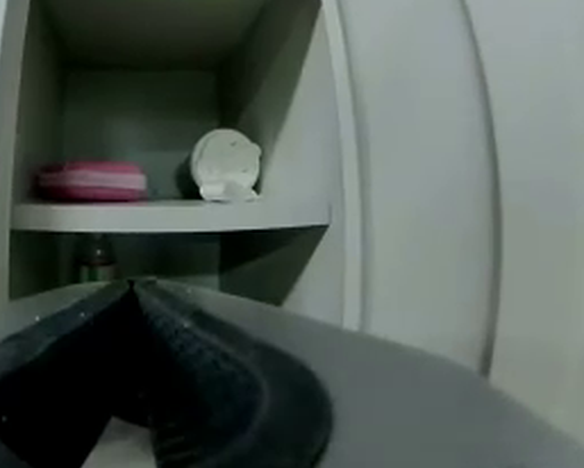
The spot at (121, 94) and the shelf at (162, 214) differ in depth, and the closer of them is the shelf at (162, 214).
The spot at (178, 105) and the spot at (410, 210) differ in depth, and the closer of them is the spot at (410, 210).
The spot at (151, 178) and the spot at (155, 221) differ in depth, and the closer of them is the spot at (155, 221).
Judging by eye, the spot at (351, 82) is 10.4 inches from the camera.
